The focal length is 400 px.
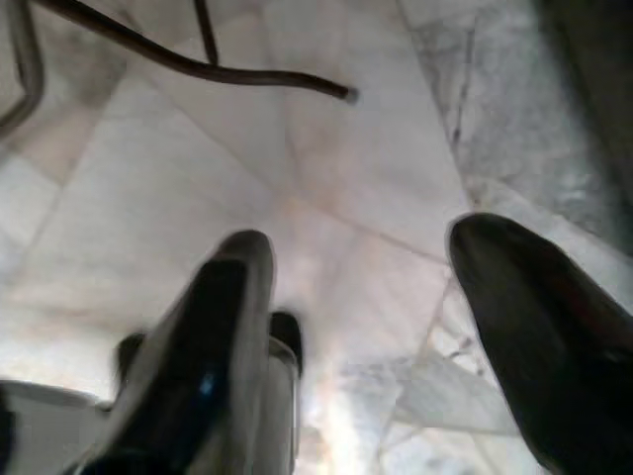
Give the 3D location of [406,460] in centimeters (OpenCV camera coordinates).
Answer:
(14.0, 35.4, 62.0)

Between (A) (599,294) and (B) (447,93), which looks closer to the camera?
(A) (599,294)

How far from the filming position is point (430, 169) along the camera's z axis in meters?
0.67

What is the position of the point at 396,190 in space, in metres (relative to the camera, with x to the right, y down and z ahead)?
(0.131, -0.070, 0.665)

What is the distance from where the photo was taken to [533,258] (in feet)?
0.23

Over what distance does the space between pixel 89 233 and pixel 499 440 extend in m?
0.74

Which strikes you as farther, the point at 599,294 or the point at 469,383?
the point at 469,383

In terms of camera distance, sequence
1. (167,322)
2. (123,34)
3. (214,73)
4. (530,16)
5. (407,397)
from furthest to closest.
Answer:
1. (530,16)
2. (407,397)
3. (214,73)
4. (123,34)
5. (167,322)

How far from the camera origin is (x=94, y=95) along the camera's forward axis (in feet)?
2.25

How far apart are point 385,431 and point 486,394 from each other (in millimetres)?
170

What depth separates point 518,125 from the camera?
26.91 inches

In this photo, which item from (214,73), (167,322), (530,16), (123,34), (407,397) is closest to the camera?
(167,322)

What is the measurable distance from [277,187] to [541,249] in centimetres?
60.7

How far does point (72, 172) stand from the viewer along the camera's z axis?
0.67 m

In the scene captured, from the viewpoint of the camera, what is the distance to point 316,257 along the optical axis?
0.65 metres

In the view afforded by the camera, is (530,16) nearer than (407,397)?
No

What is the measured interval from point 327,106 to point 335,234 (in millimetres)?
219

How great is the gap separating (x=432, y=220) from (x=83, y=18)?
0.53 meters

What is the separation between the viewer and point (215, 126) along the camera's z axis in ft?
2.23

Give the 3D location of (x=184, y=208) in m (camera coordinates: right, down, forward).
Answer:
(-0.220, -0.040, 0.663)

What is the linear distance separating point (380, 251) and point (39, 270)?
0.56 m

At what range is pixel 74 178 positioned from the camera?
2.199ft

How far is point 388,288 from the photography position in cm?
64.6
